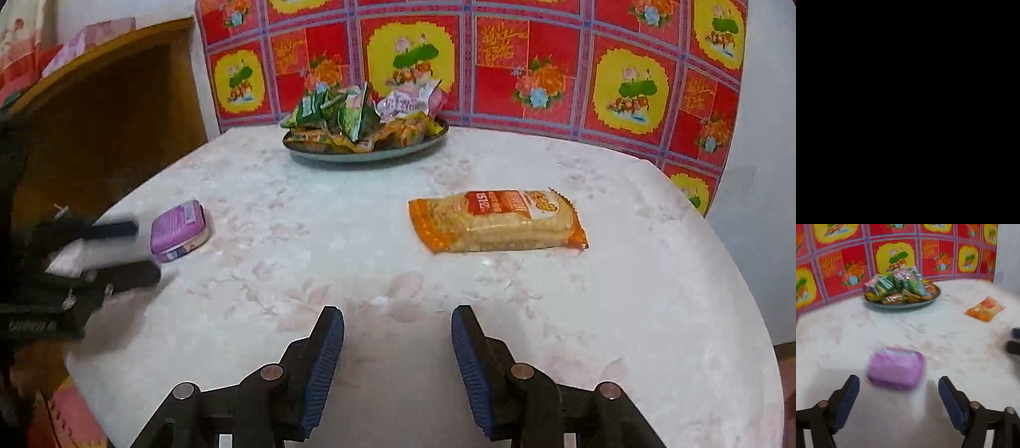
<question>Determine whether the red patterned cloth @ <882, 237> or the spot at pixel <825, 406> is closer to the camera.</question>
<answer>The spot at pixel <825, 406></answer>
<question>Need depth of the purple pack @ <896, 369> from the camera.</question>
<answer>Approx. 13 centimeters</answer>
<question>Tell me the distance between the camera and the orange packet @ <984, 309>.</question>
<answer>Approx. 22 centimeters</answer>
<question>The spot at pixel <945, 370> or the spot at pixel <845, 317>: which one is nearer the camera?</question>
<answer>The spot at pixel <945, 370></answer>
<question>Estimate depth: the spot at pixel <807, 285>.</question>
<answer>Approx. 27 centimeters</answer>
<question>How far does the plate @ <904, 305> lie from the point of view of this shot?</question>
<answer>Approx. 23 centimeters</answer>
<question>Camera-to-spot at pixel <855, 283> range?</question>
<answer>Approx. 33 centimeters</answer>
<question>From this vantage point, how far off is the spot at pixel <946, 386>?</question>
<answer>Approx. 10 centimeters</answer>
